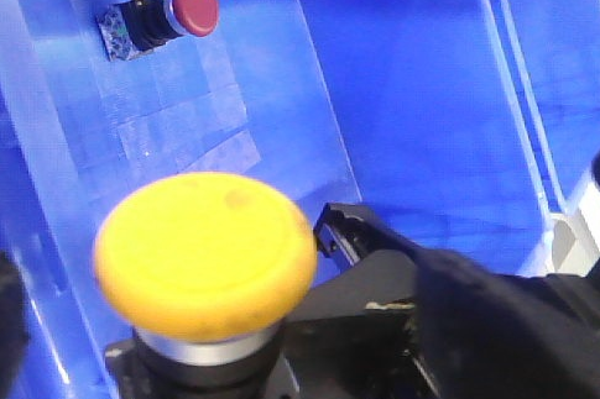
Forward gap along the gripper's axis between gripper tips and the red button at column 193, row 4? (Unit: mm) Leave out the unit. 269
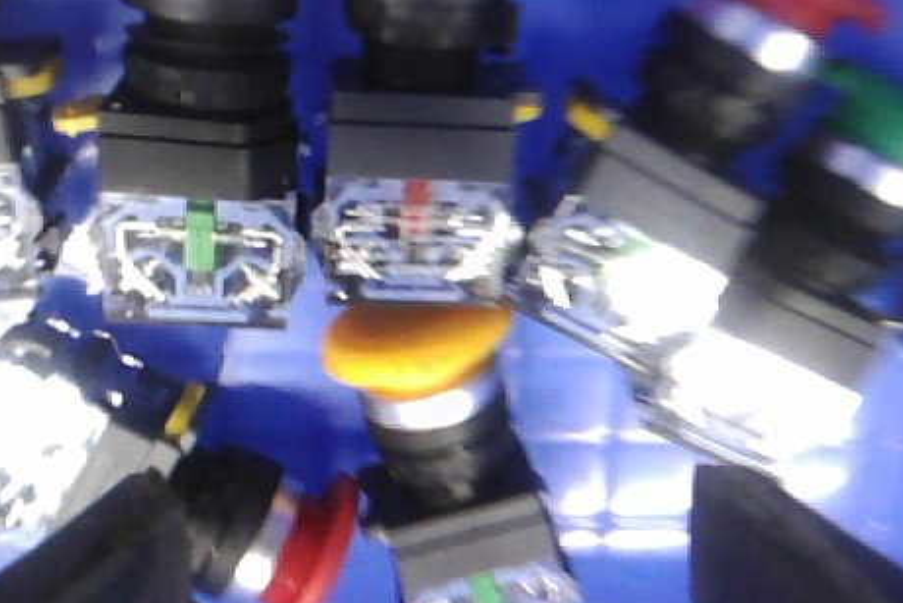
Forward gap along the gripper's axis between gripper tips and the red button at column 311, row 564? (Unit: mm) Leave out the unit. 59
